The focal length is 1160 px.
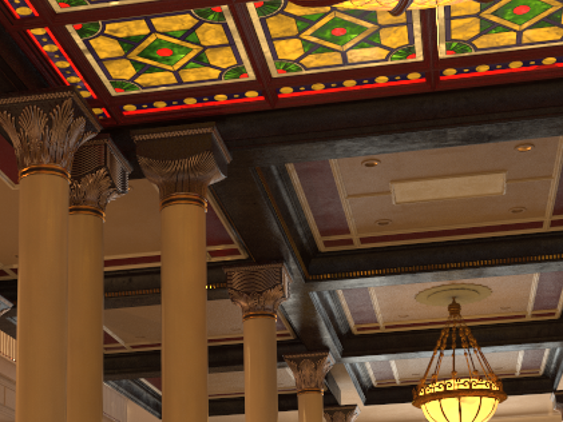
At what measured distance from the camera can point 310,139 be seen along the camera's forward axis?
9.50 meters

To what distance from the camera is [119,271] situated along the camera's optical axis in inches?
523

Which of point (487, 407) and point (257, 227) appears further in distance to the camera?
point (487, 407)

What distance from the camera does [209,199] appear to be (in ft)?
37.2

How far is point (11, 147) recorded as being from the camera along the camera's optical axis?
10.1 m

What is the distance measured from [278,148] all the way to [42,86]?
1944 mm

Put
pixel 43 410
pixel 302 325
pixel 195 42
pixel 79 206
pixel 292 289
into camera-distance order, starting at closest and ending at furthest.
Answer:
pixel 43 410 < pixel 195 42 < pixel 79 206 < pixel 292 289 < pixel 302 325

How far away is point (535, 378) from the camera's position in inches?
771

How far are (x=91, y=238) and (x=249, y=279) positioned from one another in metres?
3.36

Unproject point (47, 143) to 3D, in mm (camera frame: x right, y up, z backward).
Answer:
(-1667, 464, -8441)

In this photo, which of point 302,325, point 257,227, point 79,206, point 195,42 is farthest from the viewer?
point 302,325

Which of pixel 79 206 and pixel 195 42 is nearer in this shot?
pixel 195 42

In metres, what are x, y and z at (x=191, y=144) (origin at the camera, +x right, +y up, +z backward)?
(-0.69, 0.49, -9.06)

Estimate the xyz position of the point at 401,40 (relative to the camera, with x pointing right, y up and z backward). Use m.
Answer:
(0.84, 1.19, -8.62)

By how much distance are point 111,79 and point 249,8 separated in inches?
55.2

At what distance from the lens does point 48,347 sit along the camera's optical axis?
7.96 m

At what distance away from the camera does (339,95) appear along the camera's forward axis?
933cm

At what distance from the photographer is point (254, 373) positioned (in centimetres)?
1202

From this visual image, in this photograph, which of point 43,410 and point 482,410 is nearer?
point 43,410

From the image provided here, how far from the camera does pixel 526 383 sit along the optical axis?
1964 centimetres

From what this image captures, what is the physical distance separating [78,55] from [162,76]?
698mm

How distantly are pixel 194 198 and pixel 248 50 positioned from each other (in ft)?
4.00

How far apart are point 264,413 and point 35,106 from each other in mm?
4700
